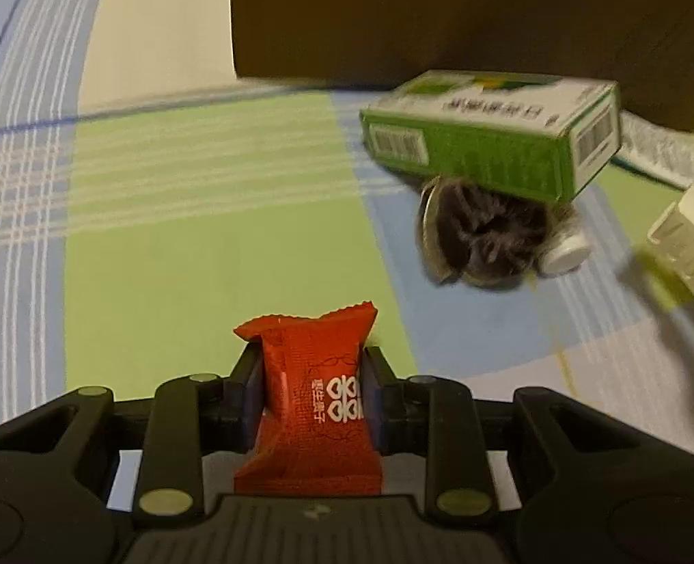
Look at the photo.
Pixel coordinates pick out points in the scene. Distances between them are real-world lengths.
A straight line from the spot at pixel 238,100 to the spot at pixel 470,352 would be 180 millimeters long.
The distance of the spot at pixel 186,495 from the spot at pixel 317,91 is about 254 millimeters.
In this image, the depth of the spot at pixel 491,307 is roughly 232 millimeters.
The distance between the camera and the spot at pixel 317,91 comes out to 277 millimeters.
From the camera's viewpoint, the farther of the spot at pixel 470,352 and the spot at pixel 186,495 is the spot at pixel 470,352.
